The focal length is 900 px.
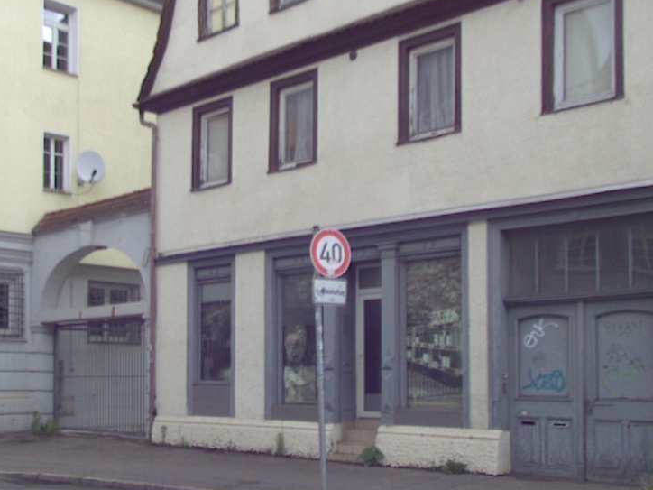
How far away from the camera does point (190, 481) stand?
11933 millimetres

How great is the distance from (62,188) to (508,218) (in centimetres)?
1220

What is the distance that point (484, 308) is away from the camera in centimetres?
1300

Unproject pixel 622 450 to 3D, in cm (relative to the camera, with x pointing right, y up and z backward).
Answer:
(370, -255, -1182)

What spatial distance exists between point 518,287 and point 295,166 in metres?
4.34

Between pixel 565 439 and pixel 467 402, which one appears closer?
pixel 565 439

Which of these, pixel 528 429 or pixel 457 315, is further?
pixel 457 315

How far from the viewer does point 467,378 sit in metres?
13.0

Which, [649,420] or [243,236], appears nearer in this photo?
[649,420]

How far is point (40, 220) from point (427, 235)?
10.6 metres

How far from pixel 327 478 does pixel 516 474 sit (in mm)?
2590

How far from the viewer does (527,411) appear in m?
12.7

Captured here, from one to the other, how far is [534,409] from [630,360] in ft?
4.59

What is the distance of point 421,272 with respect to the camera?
14.0 m

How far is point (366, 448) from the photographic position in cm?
1399

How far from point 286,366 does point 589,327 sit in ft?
17.2

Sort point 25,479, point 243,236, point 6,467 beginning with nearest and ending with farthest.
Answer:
point 25,479
point 6,467
point 243,236

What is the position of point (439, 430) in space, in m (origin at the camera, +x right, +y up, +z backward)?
(1.61, -2.62, -13.15)

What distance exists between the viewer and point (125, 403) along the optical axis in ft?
72.4

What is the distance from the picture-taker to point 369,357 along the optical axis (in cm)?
1496

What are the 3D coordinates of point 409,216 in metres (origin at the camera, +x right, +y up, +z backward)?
(1.19, 0.40, -13.91)

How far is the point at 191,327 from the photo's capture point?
16.7 meters

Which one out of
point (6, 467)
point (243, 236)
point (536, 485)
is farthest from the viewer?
point (243, 236)
